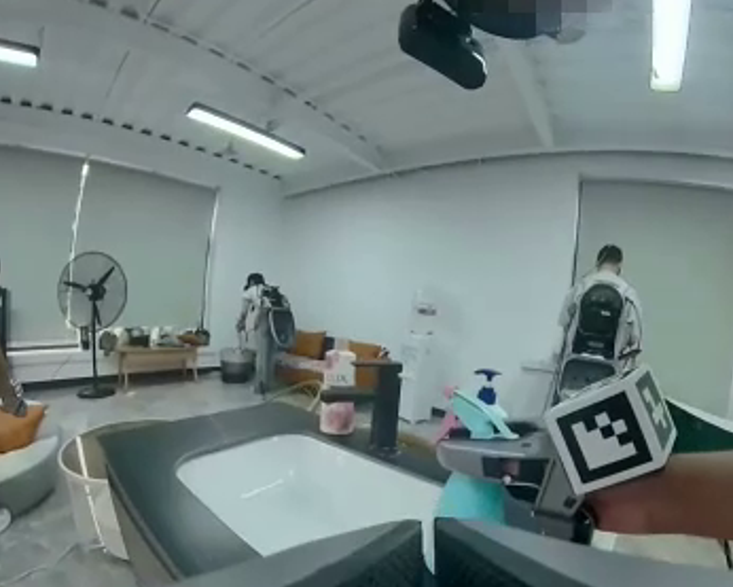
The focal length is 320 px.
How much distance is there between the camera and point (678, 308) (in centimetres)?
192.2

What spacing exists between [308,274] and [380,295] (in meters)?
1.271

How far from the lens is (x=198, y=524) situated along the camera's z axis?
333mm

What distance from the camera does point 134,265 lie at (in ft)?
11.881

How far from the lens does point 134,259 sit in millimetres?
3618

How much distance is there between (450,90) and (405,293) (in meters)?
2.002

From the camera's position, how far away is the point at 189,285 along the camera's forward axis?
414.7 cm

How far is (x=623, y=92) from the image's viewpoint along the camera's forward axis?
177.6 cm

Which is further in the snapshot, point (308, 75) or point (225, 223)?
point (225, 223)

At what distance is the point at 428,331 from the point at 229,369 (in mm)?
2461

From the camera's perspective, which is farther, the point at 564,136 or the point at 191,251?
the point at 191,251

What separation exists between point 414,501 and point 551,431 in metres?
0.344

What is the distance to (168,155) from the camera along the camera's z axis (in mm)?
3721

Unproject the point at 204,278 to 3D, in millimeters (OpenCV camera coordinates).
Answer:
(-2215, -249, 4288)

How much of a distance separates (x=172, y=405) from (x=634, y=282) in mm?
4312

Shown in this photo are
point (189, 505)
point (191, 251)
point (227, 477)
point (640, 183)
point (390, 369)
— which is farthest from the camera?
point (191, 251)

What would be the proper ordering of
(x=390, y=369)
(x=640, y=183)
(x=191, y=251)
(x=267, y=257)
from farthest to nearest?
(x=267, y=257)
(x=191, y=251)
(x=640, y=183)
(x=390, y=369)

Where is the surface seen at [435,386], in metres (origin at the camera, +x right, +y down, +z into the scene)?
(0.693, 0.946, 3.092)

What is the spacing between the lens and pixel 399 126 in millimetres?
3089

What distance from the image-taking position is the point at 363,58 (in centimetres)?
219.3

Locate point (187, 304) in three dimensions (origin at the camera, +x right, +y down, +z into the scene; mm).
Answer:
(-2403, 81, 4133)

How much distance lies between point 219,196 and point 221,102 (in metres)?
1.559
